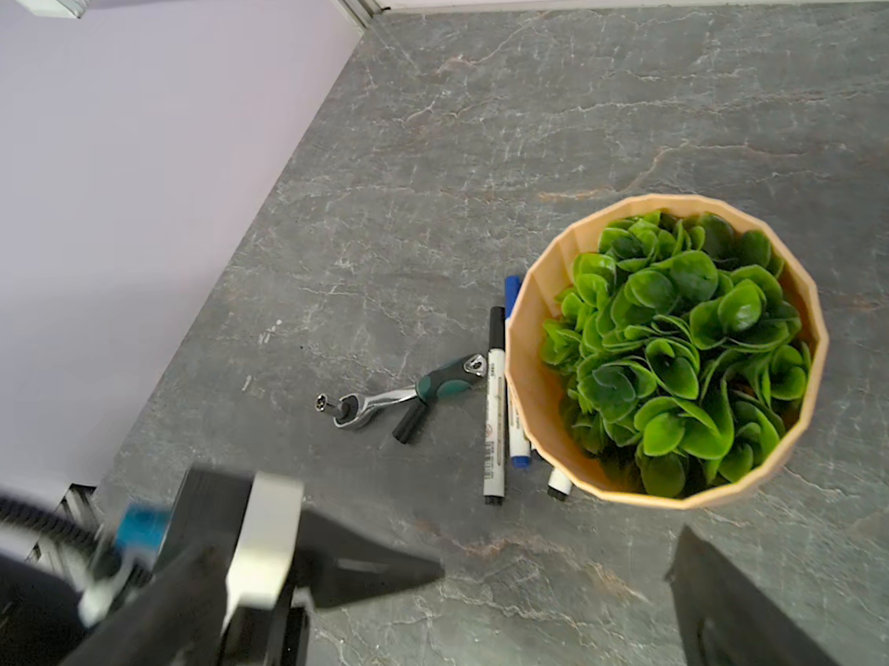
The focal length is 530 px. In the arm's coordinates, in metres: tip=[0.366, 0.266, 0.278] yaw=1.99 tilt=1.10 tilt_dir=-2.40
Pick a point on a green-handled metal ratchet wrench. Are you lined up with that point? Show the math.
Green-handled metal ratchet wrench: pixel (404, 394)
Going straight down, the gripper lands at: (703, 595)
Gap right in the picture ~ -0.200 m
Gap up in the picture ~ 0.141 m
Picture right, in the arm's axes = (cos(yaw), sin(yaw)) = (cos(1.99), sin(1.99)) = (-0.407, 0.913)
Picture up, in the arm's axes = (-sin(yaw), cos(yaw)) = (-0.913, -0.407)
Move = gap right * picture right + gap up * picture up = -0.200 * (-0.407, 0.913) + 0.141 * (-0.913, -0.407) = (-0.047, -0.240) m
Goal = tip + move = (0.366, 0.266) + (-0.047, -0.240) = (0.319, 0.026) m
Distance to move = sqrt((-0.047)**2 + (-0.240)**2) = 0.245 m
Lined up (within 0.02 m)? 0.245 >= 0.02, so no
